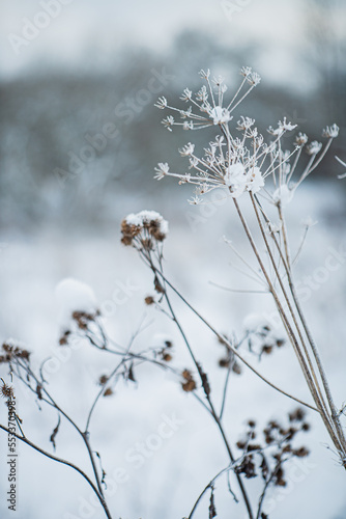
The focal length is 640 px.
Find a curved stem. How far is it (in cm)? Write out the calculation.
Location: (232, 347)
Edges: (157, 272), (317, 411)
Apparent size = √((317 - 157)² + (411 - 272)²) = 212 px
True size ≈ 10.0 cm
Distance from the camera = focal length · true size / apparent size = 640 · 10.0 / 212 = 30.2 cm
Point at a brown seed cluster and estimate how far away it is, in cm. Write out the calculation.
Location: (278, 451)
Edges: (246, 476), (304, 411)
Apparent size = √((304 - 246)² + (476 - 411)²) = 87 px
True size ≈ 5.1 cm
Distance from the camera = focal length · true size / apparent size = 640 · 5.1 / 87 = 37.5 cm
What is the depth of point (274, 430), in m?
0.397
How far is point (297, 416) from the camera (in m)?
0.397
